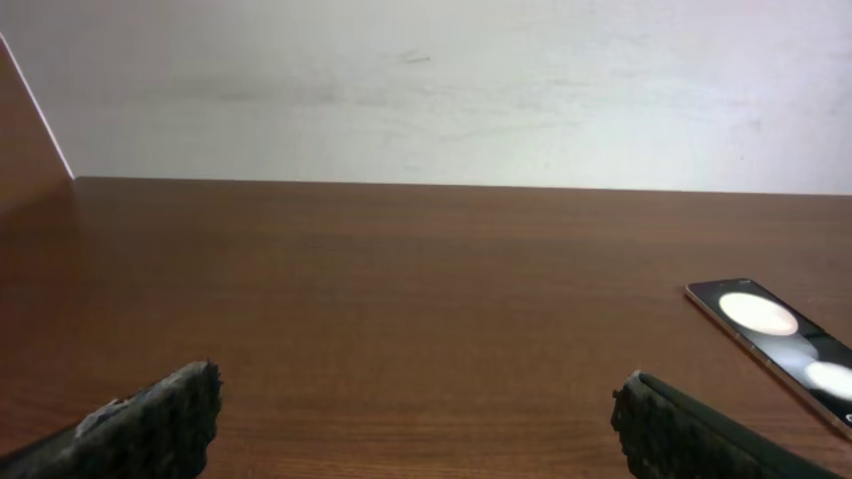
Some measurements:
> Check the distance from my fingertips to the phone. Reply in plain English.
That's about 14.8 inches.
